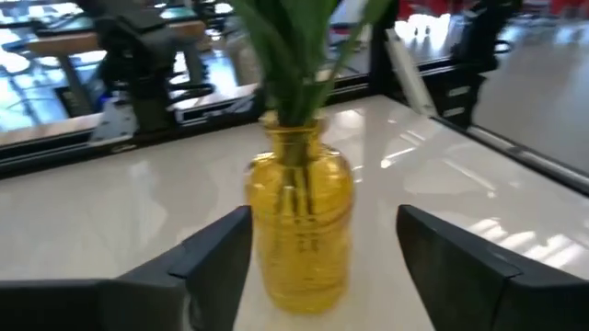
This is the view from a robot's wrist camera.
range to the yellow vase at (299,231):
160 mm
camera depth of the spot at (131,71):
364 mm
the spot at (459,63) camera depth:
576 mm
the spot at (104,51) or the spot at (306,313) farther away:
the spot at (104,51)
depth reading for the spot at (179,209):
301 mm
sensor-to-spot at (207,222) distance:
282 mm
